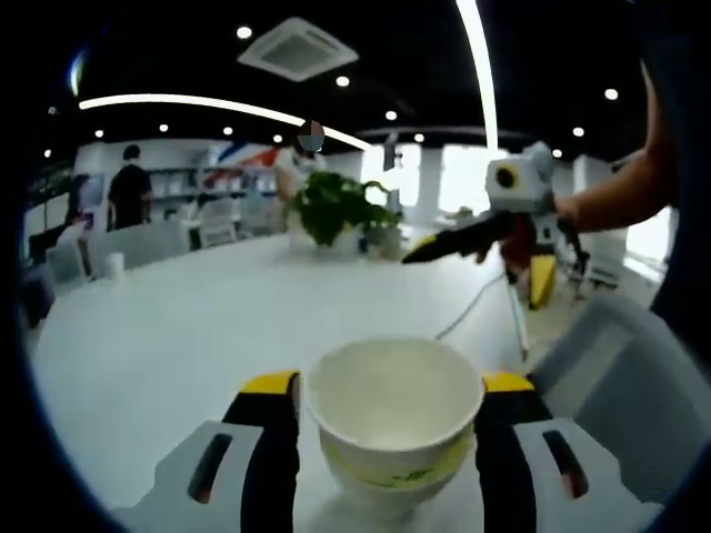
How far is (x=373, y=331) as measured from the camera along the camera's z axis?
0.381 metres

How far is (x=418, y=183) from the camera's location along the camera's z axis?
17.816 feet

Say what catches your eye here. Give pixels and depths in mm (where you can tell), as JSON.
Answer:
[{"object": "potted plant", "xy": [339, 212], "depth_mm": 729}, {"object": "white table", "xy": [166, 334]}, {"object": "black cable", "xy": [463, 317]}]

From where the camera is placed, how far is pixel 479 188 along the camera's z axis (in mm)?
4776

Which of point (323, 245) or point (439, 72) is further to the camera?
point (439, 72)

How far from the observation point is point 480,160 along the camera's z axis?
4.614 m

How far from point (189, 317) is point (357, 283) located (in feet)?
1.343

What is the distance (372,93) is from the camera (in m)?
3.170

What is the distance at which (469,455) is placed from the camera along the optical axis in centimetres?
15.9

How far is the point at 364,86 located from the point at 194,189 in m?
3.757

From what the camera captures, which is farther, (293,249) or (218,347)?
(293,249)

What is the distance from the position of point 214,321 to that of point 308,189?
1.731 feet

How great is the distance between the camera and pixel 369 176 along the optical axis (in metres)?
5.884

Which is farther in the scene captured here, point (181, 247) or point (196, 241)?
point (196, 241)

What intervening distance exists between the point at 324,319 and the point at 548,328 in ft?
7.453

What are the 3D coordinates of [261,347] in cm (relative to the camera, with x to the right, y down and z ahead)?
(-17.6, 11.0, 30.7)

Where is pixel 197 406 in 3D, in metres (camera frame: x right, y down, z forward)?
(-0.204, 0.149, 0.171)

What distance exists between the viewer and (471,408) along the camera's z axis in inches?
2.83
